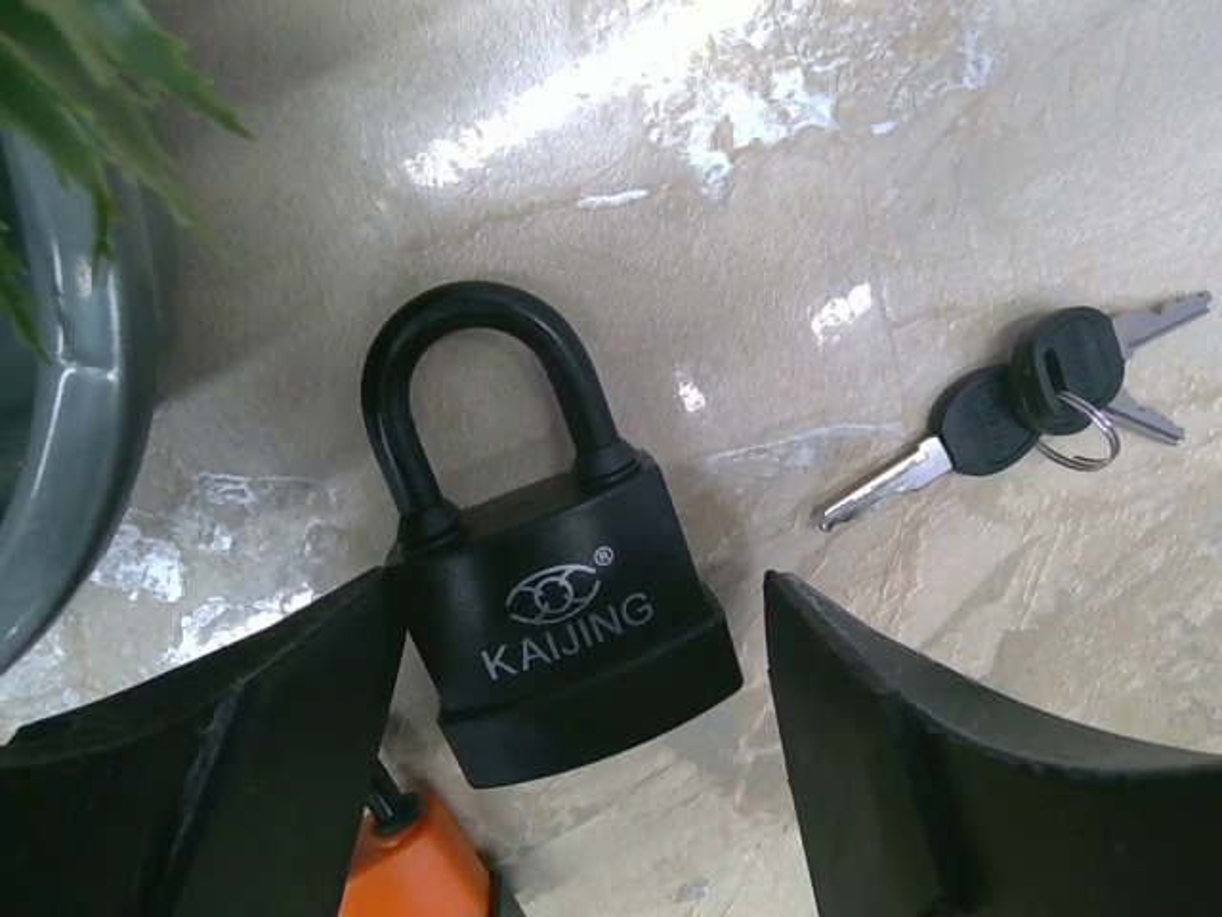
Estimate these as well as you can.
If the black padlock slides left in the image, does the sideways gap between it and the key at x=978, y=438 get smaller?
No.
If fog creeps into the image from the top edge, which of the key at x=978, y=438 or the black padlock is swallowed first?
The key.
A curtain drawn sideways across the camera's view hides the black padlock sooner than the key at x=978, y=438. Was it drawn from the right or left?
Left.
